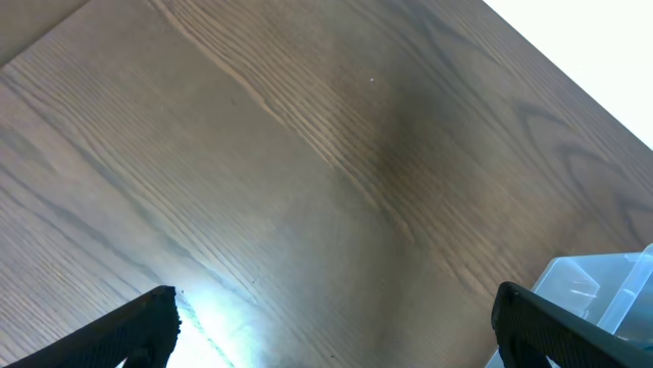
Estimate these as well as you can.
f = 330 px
Input: How far does the spot at [195, 122] sit from the container at [602, 291]?
(A) 41.5 inches (B) 19.7 inches
Output: B
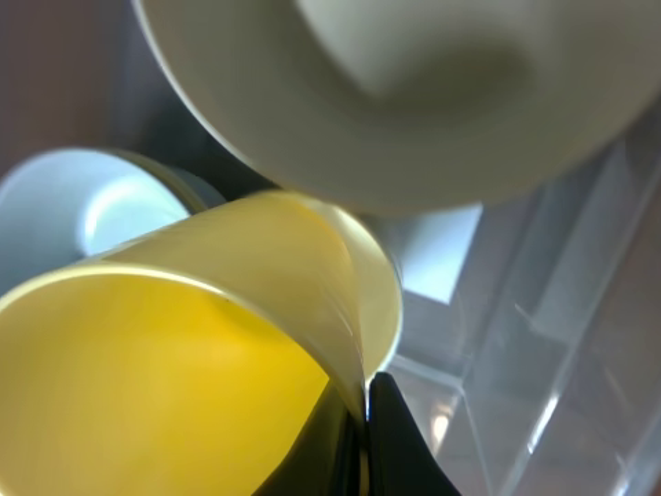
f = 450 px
Input: How far does the cream bowl at [473, 83] sit from the spot at [557, 367]?
(A) 11.0 inches (B) 37.7 inches (C) 20.4 inches (D) 6.0 inches
Output: D
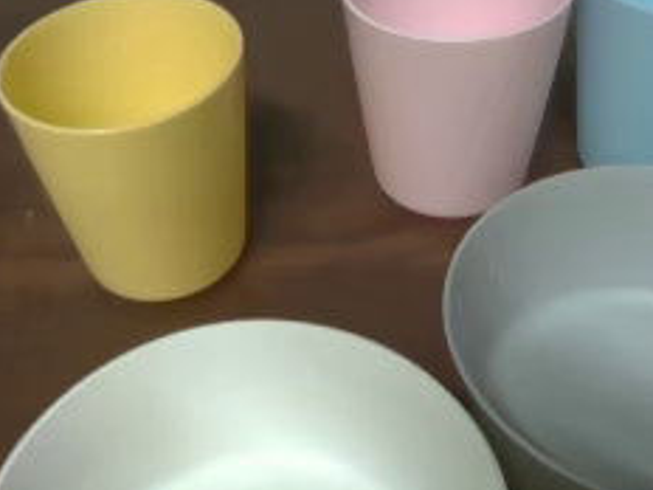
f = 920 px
Input: How far does the spot at [192, 463] sit from the spot at [629, 260]?
(A) 3.1 inches (B) 1.6 inches (C) 6.0 inches (D) 11.7 inches
Output: C
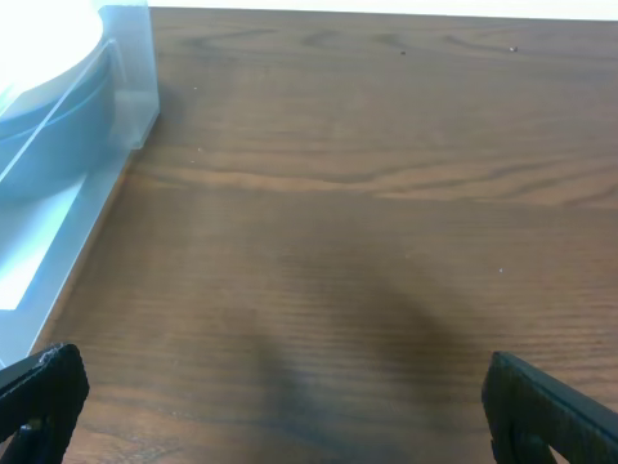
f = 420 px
Input: How far does the spot at [434, 422] sit from the spot at [121, 289]?
(A) 7.6 inches (B) 4.0 inches
Output: A
